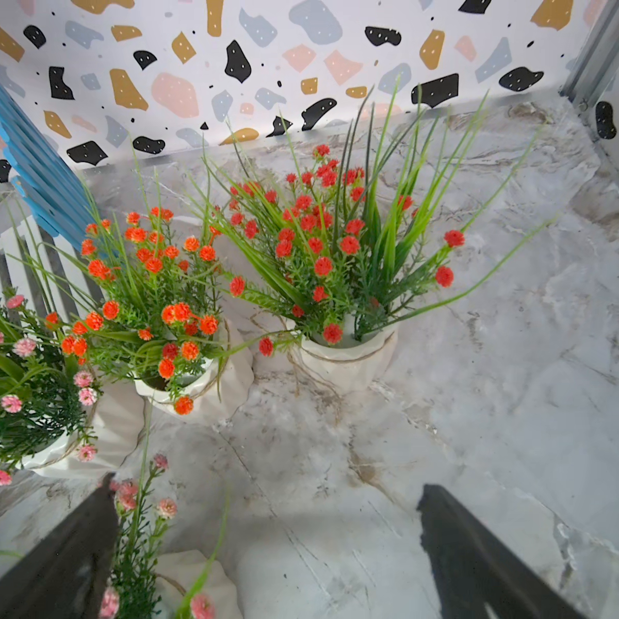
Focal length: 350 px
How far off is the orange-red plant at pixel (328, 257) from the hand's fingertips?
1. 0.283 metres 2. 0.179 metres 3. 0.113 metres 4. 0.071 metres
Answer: 3.
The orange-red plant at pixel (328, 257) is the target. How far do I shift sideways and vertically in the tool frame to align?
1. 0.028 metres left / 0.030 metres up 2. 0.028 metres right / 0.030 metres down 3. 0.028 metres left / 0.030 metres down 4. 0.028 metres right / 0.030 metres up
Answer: 4.
